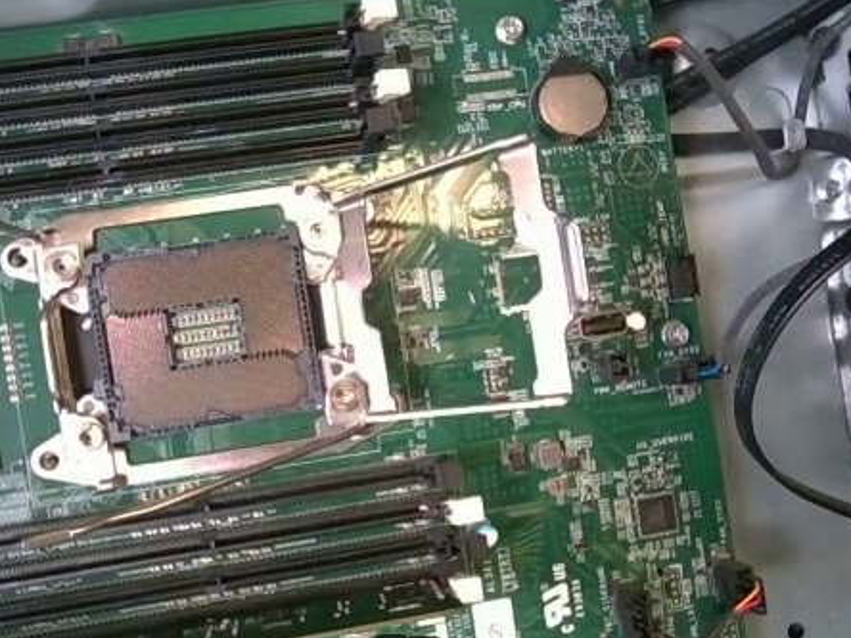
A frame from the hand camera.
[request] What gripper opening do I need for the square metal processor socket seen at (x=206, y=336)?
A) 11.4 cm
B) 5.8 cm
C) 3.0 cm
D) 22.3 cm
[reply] B
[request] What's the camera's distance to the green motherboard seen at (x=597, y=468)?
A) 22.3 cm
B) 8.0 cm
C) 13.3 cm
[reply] A
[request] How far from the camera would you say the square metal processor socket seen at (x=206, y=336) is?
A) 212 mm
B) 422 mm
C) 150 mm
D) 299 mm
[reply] A
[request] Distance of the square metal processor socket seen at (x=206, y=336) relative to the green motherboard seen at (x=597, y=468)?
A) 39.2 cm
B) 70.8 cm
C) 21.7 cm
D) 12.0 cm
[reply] D
